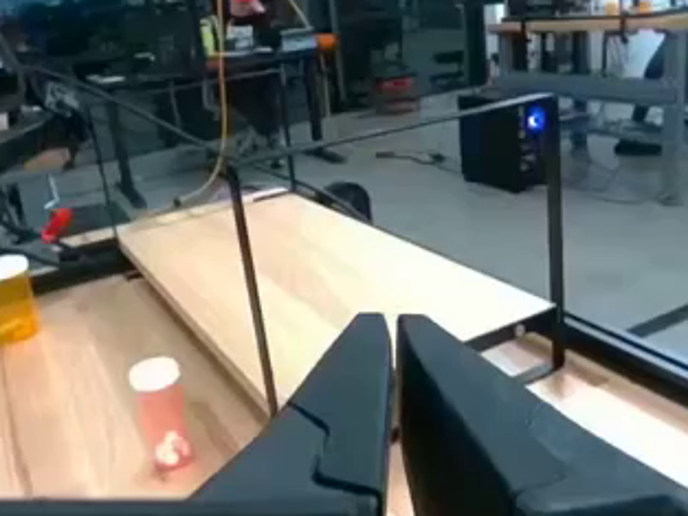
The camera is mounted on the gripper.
**which of point (570, 343) and point (161, 88) does the camera see from farther away**
Point (161, 88).

**Find the depth of point (616, 310). Round it.**
220 centimeters.

**Tell me how far into the scene point (506, 297) sits, measured from the camera. Round it.**
48 centimeters.

**Where along the depth axis is point (339, 398), counting from the camera? Round it.**
8 centimeters.

